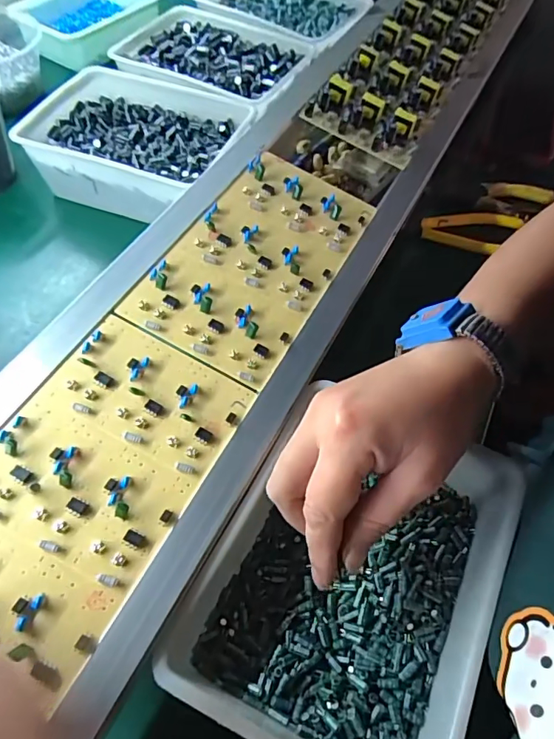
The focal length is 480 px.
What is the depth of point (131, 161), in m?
0.46
